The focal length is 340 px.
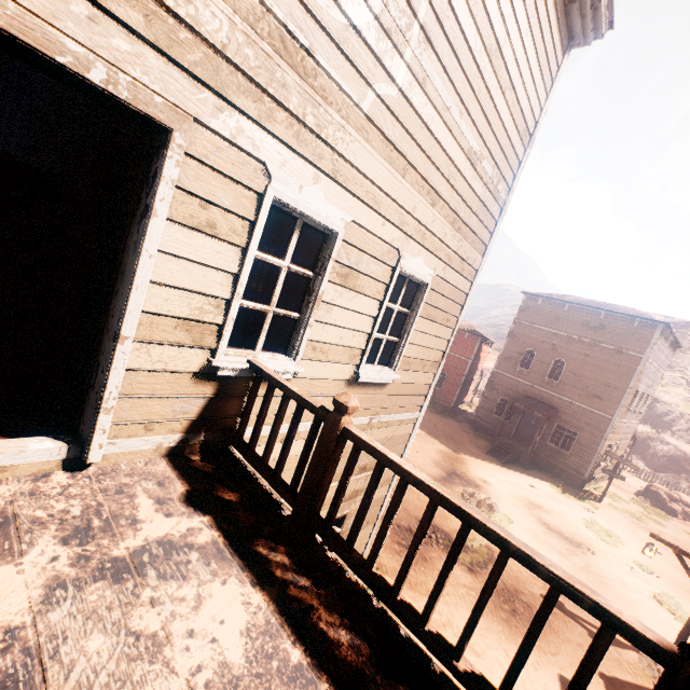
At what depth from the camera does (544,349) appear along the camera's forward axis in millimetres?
24031

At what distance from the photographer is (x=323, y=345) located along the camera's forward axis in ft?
12.5

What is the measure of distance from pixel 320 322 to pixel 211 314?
48.4 inches

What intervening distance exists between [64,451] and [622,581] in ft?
60.4

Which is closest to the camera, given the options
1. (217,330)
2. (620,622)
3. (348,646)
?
(620,622)

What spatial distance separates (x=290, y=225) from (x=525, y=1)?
6.31 metres

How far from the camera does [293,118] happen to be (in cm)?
265

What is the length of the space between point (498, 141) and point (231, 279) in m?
4.53

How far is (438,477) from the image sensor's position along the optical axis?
16172 mm

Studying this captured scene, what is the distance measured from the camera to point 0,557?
1.68 meters

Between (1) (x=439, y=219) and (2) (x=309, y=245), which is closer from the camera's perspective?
(1) (x=439, y=219)

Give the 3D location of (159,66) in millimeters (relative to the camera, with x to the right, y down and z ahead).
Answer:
(-1060, -1588, 1966)

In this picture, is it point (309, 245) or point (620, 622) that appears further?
point (309, 245)

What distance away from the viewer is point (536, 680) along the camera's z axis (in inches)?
306

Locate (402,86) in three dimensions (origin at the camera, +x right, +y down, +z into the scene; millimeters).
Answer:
(552, -2470, 3301)

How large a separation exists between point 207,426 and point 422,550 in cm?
1024

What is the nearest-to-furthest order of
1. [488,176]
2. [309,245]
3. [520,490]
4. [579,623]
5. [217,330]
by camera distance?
[217,330] < [488,176] < [309,245] < [579,623] < [520,490]

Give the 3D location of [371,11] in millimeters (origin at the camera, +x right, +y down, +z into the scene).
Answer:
(214, -2705, 2797)

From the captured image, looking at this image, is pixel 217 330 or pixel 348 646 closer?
pixel 348 646

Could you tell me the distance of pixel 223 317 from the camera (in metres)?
2.81

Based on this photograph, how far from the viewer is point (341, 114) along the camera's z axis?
2943mm

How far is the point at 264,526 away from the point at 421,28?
4537 millimetres

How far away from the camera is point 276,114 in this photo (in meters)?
2.54
